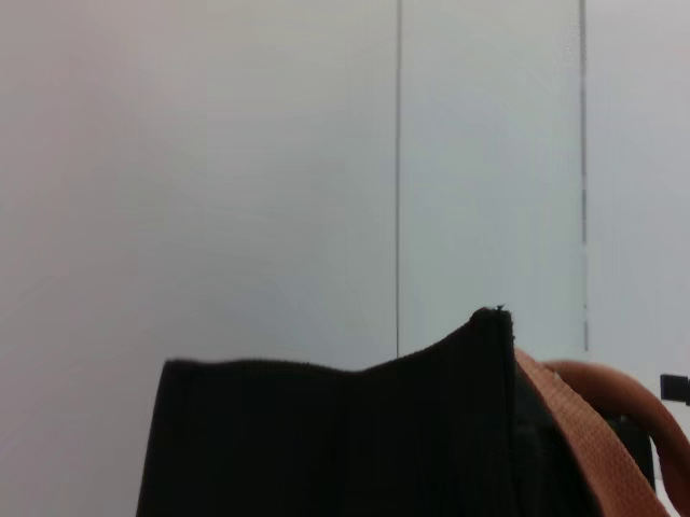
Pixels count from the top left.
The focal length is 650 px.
Comparing how far the spot at 523,101 and the spot at 257,254 are from the camera, the nearer is the spot at 257,254.
Along the optical axis, the spot at 245,45 is offset behind the spot at 21,355 by 11 centimetres.
A string stretched from the spot at 292,211 to the spot at 21,355 would measure 26 centimetres.
The spot at 102,351 and the spot at 523,101 sit about 61 centimetres from each other.
Seen from the camera, the spot at 292,211 lies at a depth of 61 centimetres.
Going straight from the spot at 257,254 to the spot at 245,45 covers 18 centimetres.
In this image, the depth of the spot at 216,327 is roughly 56 centimetres.
